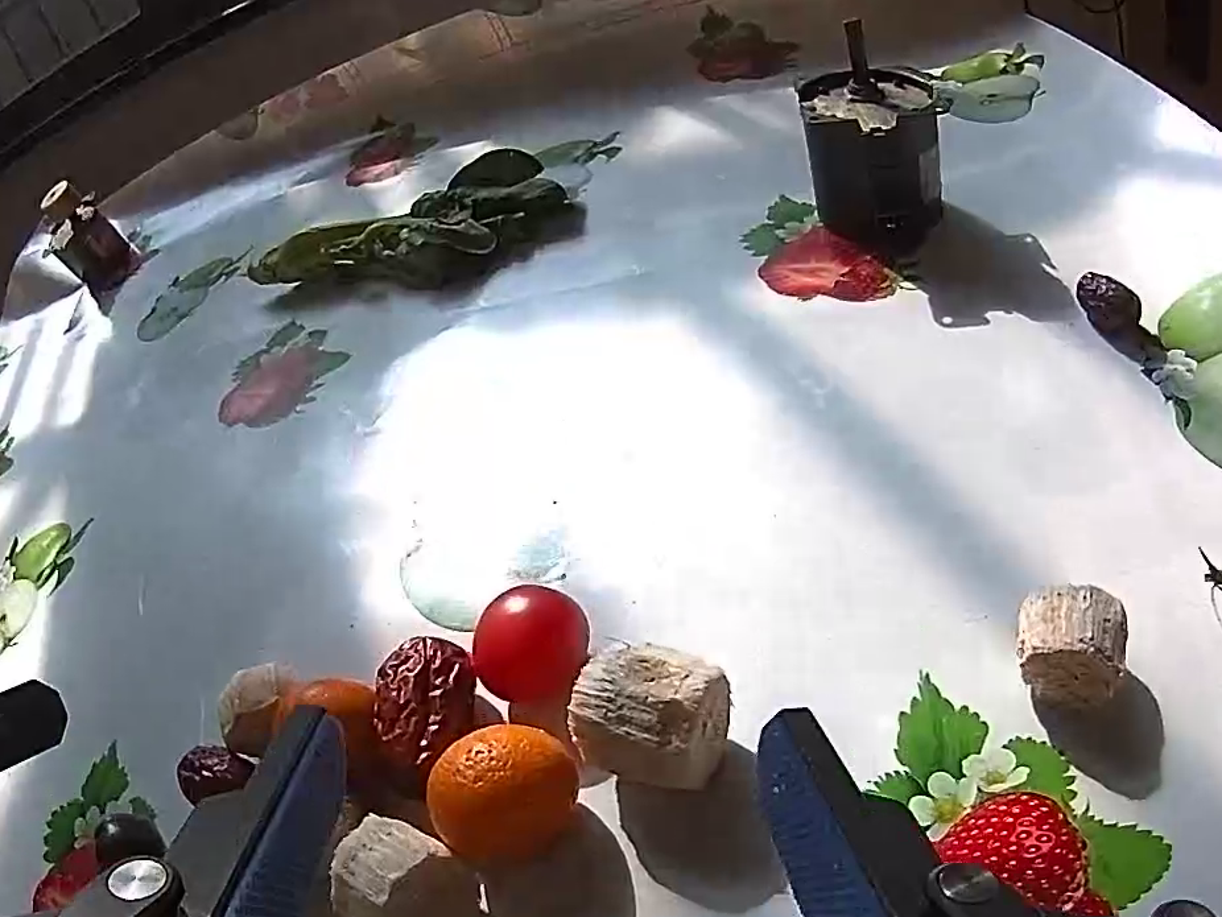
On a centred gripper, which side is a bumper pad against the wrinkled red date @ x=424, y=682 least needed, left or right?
right

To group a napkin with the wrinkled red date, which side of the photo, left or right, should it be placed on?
left

